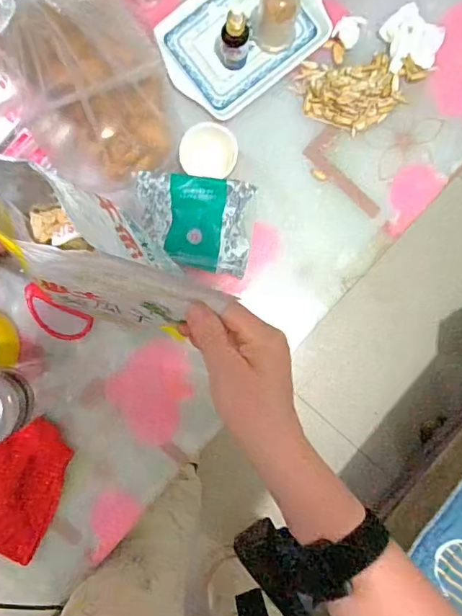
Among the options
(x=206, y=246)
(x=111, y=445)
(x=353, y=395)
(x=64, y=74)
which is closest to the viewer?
(x=64, y=74)

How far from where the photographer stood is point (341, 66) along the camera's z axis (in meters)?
0.631

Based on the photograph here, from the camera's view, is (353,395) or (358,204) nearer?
(358,204)

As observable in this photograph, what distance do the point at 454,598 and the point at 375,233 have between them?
20.38 inches

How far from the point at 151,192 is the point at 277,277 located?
0.623 ft

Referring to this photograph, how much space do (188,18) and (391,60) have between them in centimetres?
25.4

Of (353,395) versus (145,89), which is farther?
(353,395)

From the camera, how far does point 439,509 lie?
2.331 ft

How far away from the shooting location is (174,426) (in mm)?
623

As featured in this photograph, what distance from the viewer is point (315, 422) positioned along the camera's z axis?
1.091 metres

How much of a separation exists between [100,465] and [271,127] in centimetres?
47.8

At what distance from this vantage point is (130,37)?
49.4 cm

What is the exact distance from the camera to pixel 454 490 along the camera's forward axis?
71.0 cm

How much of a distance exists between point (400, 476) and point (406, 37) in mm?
832

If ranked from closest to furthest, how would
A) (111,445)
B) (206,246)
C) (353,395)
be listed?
1. (206,246)
2. (111,445)
3. (353,395)

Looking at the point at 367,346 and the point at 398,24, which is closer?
the point at 398,24

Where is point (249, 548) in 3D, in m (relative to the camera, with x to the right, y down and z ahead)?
(0.013, 0.173, 0.345)

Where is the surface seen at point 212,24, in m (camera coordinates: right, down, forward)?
(-0.024, -0.349, 0.627)

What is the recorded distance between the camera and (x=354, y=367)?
1.094m

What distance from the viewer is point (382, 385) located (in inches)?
42.92

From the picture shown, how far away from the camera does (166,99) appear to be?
56.4 centimetres

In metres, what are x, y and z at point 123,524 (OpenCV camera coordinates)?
(-0.138, 0.279, 0.616)

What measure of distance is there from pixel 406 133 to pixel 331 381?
1.954 feet
